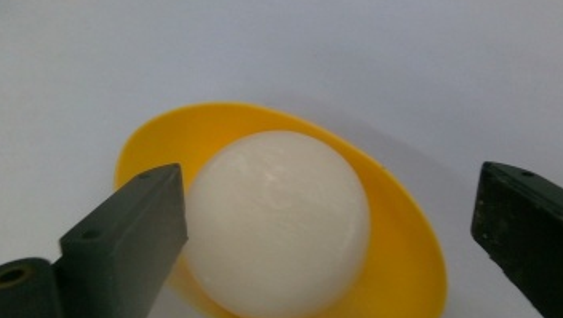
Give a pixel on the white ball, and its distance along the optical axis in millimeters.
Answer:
(277, 224), 114 millimeters

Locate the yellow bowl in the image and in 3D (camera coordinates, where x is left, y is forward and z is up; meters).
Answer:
(405, 261), at (-0.043, 0.119, -0.036)

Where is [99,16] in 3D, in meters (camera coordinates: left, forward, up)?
(0.130, 0.253, 0.102)

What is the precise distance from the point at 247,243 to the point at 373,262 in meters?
0.048

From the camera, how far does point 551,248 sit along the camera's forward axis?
0.220 feet

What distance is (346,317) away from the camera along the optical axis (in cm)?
12.0

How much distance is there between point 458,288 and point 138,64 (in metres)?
0.225

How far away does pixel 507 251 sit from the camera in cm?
8.0

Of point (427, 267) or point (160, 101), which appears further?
point (160, 101)

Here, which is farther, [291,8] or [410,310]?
[291,8]

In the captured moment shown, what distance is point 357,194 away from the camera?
0.383 ft

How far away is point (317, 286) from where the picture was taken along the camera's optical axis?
0.108 m

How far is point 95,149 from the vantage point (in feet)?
0.693

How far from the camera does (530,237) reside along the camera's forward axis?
7.2cm

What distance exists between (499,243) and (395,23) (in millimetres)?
168

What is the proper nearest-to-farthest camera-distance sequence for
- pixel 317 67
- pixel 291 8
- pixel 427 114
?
pixel 427 114, pixel 317 67, pixel 291 8

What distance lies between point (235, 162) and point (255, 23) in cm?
13.7

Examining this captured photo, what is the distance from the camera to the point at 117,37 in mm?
243

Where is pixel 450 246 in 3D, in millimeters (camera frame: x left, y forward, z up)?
(-80, 161, -42)
